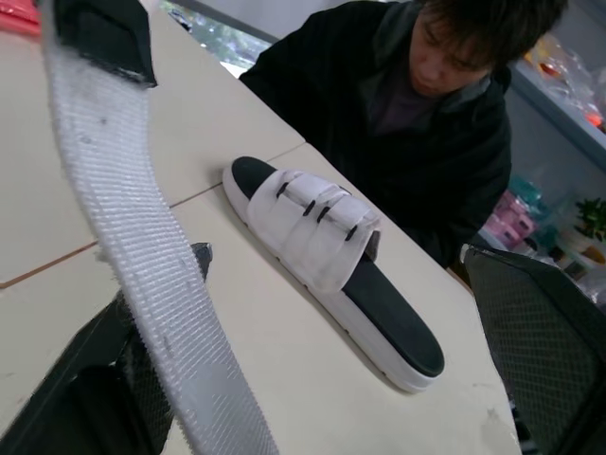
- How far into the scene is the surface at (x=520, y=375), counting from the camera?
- 2.9 in
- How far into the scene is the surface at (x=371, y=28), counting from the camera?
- 29.0 in
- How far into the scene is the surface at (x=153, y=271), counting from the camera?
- 2.4 in
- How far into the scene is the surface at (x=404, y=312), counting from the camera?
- 13.6 in
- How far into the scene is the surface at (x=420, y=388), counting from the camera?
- 12.0 in
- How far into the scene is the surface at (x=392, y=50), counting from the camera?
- 28.9 in
